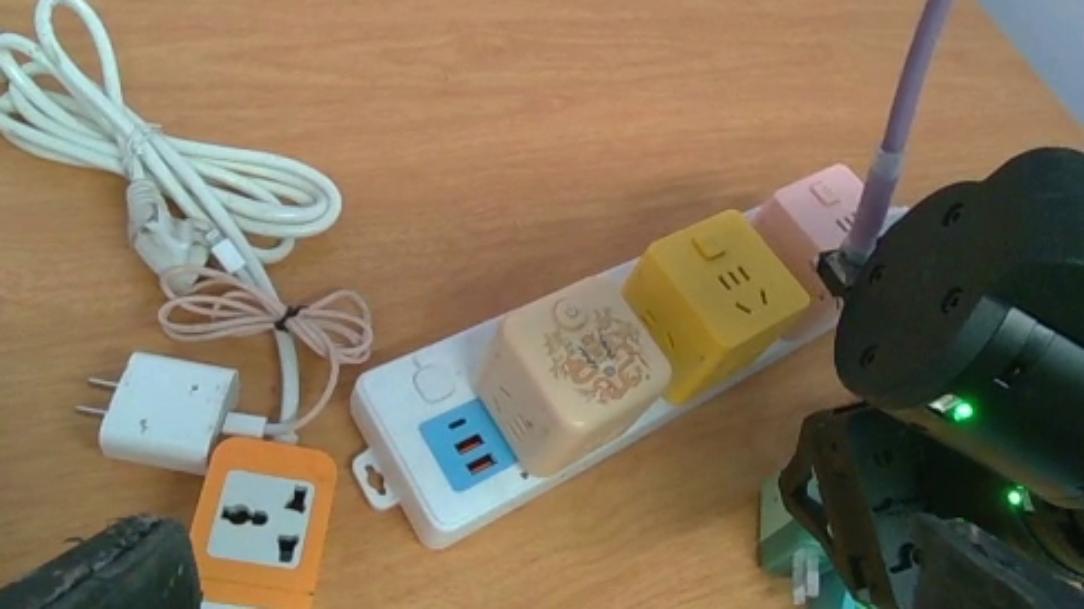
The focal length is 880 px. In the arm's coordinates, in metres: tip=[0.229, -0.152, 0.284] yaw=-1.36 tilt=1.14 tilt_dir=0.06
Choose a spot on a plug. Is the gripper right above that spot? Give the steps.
Plug: pixel (170, 411)
Going straight down, the gripper lands: below the picture
Offset right in the picture ≈ -0.078 m
Offset up in the picture ≈ 0.129 m
Picture right, in the arm's axes = (cos(yaw), sin(yaw)) = (cos(-1.36), sin(-1.36)) = (0.209, -0.978)
Picture up, in the arm's axes = (-sin(yaw), cos(yaw)) = (0.978, 0.209)
Move = offset right · picture right + offset up · picture up = -0.078 · (0.209, -0.978) + 0.129 · (0.978, 0.209) = (0.110, 0.103) m
New position = tip + move = (0.229, -0.152) + (0.110, 0.103) = (0.339, -0.049) m
Length of the move = √(0.110² + 0.103²) = 0.151 m
Lined up (within 0.02 m)? 0.151 ≥ 0.02, so no
